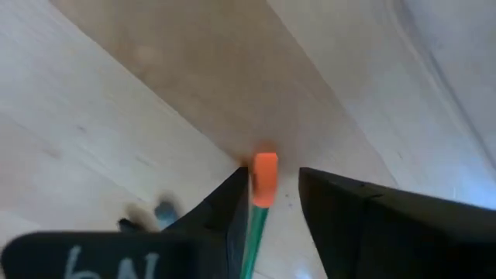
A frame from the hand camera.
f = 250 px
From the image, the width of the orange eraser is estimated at 10 mm.
